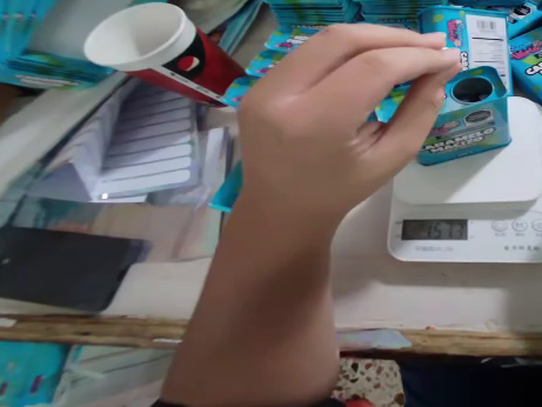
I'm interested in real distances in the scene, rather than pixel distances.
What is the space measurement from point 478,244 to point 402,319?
98 millimetres

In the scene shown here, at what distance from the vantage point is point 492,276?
268 millimetres

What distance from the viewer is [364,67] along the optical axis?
4.88 inches

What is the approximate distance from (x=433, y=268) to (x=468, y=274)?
29mm

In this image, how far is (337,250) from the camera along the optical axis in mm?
344

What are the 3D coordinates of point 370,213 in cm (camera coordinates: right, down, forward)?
(7.9, 1.5, 33.3)

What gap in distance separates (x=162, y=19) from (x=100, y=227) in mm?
290

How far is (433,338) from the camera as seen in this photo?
274 millimetres

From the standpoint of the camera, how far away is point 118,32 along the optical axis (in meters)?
0.381

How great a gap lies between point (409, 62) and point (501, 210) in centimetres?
19.3

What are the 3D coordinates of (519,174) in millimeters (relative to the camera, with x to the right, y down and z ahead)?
(176, -22, 244)

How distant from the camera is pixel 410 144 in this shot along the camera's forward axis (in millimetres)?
161

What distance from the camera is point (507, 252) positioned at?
24.7 centimetres

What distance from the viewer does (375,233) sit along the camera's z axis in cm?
32.7

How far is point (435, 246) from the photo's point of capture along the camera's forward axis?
0.280 meters

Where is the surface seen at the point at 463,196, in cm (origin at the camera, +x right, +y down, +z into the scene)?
(13.6, -0.1, 26.4)
